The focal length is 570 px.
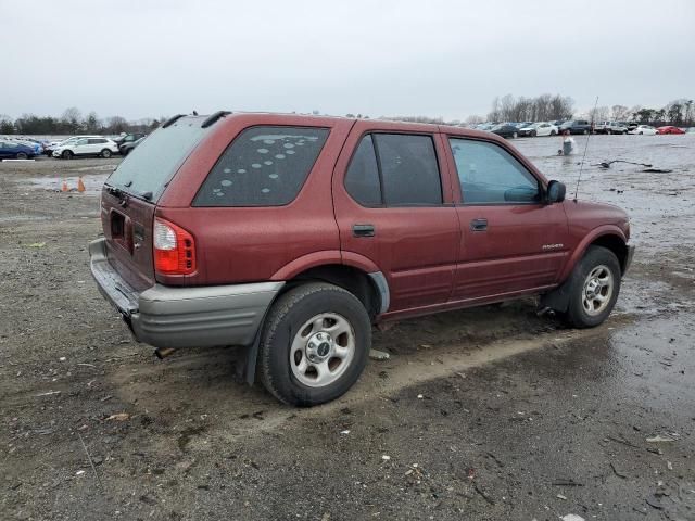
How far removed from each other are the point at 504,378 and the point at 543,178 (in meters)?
1.74

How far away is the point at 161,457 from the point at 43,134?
264 ft

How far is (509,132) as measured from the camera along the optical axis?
184 ft

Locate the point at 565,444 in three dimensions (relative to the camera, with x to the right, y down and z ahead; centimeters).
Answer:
(125, 106, 328)

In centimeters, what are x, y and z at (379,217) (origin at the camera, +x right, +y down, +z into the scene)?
(21, -28, 377)

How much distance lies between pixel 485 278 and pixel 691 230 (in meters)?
7.72

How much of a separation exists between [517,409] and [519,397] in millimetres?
191

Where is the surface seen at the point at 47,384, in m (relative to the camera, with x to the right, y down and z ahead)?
(-2.06, 0.85, 3.91)

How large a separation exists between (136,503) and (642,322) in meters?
4.77

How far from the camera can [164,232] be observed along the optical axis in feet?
10.2

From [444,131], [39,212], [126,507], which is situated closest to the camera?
[126,507]

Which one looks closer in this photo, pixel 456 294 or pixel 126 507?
pixel 126 507

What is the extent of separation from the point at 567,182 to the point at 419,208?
15385 mm

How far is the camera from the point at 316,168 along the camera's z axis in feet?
11.7

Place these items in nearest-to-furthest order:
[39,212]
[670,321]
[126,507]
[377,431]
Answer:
[126,507], [377,431], [670,321], [39,212]

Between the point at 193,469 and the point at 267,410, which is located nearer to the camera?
the point at 193,469

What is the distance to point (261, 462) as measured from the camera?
10.0ft

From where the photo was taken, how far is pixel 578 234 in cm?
494

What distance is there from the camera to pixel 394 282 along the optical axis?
3.92 metres

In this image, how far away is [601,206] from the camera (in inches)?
205

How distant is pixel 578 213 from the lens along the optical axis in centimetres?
496

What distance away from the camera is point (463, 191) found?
14.0 feet
